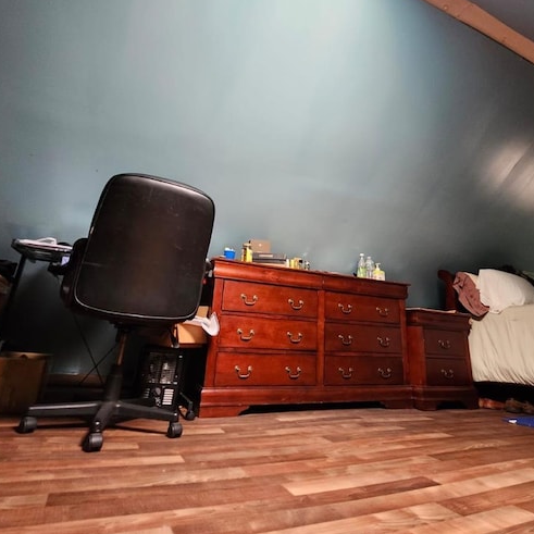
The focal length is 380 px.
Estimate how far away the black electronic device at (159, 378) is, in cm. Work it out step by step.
Edges: (161, 347), (161, 408)
Actual span ≈ 32.0 cm
Apparent span = 408 - 347 = 61 px
Distance from the camera = focal length * actual span / apparent span = 380 * 32.0 / 61 = 199.3 cm
